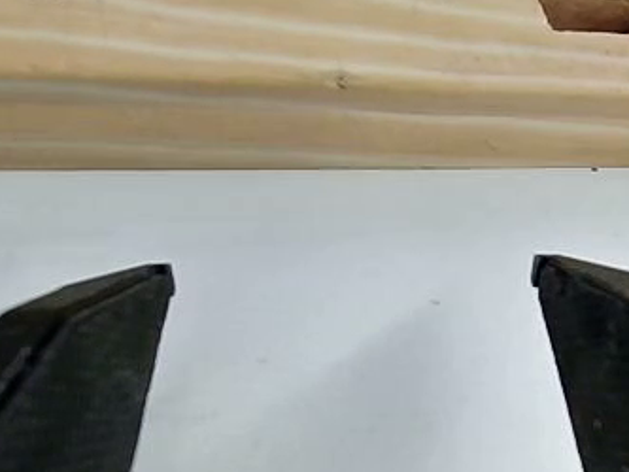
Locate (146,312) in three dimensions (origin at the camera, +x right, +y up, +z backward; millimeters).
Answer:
(-25, -12, -91)

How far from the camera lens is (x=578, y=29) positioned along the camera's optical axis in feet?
0.489

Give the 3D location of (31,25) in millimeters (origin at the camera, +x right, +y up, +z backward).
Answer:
(-51, 39, -109)

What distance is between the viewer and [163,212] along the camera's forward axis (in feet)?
0.421

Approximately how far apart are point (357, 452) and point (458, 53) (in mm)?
86

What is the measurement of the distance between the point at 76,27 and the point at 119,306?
58mm

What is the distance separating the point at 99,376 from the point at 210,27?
0.231 feet

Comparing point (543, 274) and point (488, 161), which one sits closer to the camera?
point (543, 274)

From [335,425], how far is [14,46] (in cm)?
9.0

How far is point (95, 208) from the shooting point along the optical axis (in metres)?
0.127

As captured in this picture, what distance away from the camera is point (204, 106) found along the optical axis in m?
0.117

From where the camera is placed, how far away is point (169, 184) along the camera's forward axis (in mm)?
132

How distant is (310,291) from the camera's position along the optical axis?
123 mm

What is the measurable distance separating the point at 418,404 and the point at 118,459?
0.056 m

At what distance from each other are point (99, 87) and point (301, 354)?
2.49 inches

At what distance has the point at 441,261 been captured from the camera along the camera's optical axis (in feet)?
0.428

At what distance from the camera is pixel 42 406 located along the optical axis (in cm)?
6.7

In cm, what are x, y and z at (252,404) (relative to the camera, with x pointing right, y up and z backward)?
(-1.1, -3.2, -11.1)

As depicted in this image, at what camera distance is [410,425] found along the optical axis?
0.365ft

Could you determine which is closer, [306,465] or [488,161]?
[306,465]
